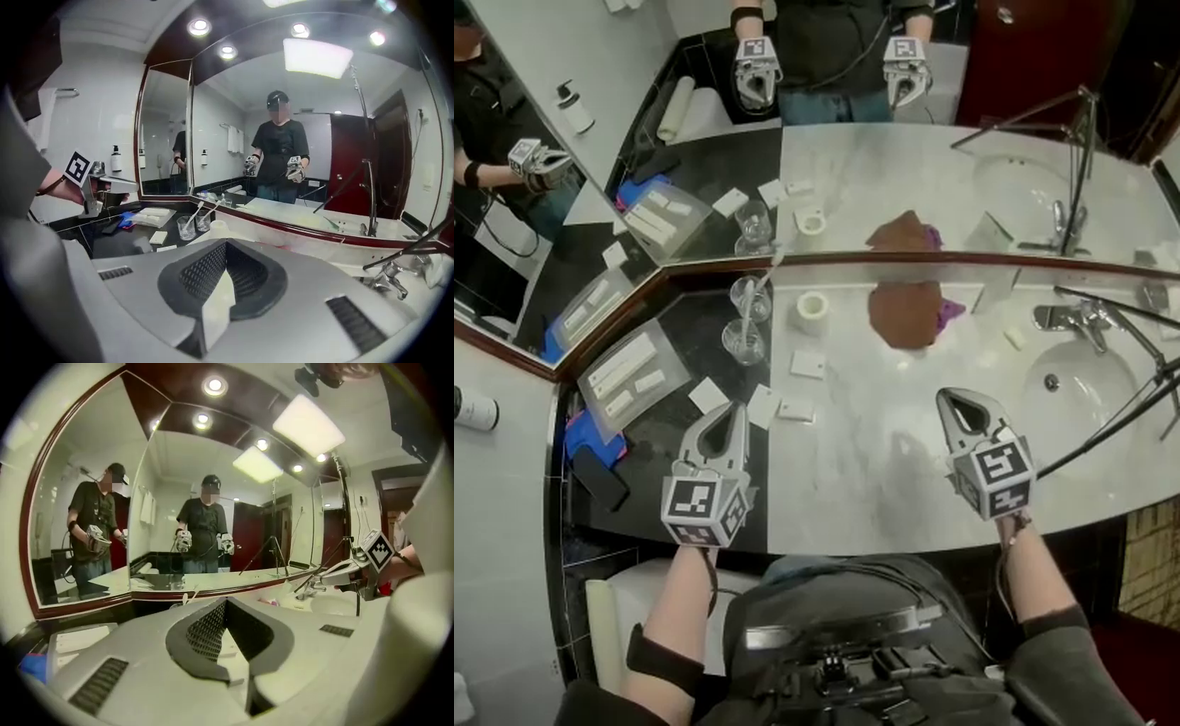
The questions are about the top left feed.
Where along the depth axis is the slim white toothbrush at (192, 217), counting from the camera (centimetres)?
approx. 47.7 cm

For this image, determine the depth of the point at (233, 166). Answer in centimetres.
approx. 166.9 cm

From where this photo was taken, how far away is the point at (263, 168) (centimetres)?
approx. 104.8 cm

What distance is the point at (195, 155) from the camera at (centimetres)?
approx. 103.2 cm

Given the point at (291, 217) and the point at (252, 123), return the one farther from the camera.
the point at (252, 123)

I want to know how far the point at (319, 189) is from the camera. Answer in centimetres.
approx. 188.6 cm

Estimate the distance that separates the point at (319, 189) and the slim white toothbrush at (192, 217). Answer in centimetres.
approx. 254.0 cm

Please report the distance between the lens and the point at (202, 107). Answer in centimetres.
approx. 101.2 cm

